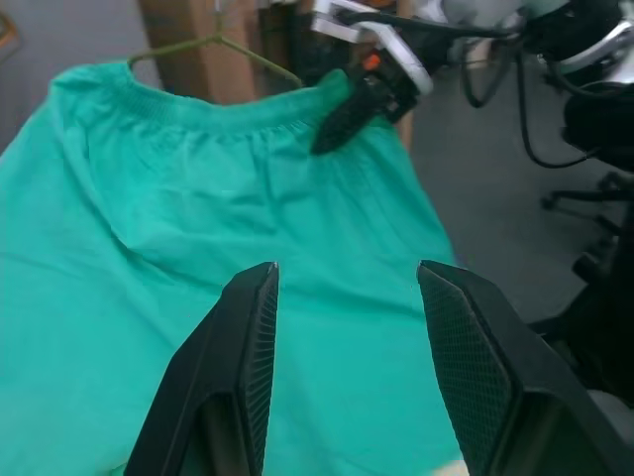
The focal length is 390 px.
Is the spot at (408, 204) in excess of 60 centimeters from the lens?
A: Yes
B: No
B
The spot at (408, 204) is how far from the spot at (482, 428)?
A: 13.9 centimeters
B: 29.3 centimeters
B
Depth of the spot at (62, 97) from the viewer?
A: 49.0 centimeters
B: 32.6 centimeters
C: 21.7 centimeters
B
please estimate depth for the spot at (456, 37)
A: 299.3 centimeters
B: 65.4 centimeters
C: 30.6 centimeters
D: 139.9 centimeters
C
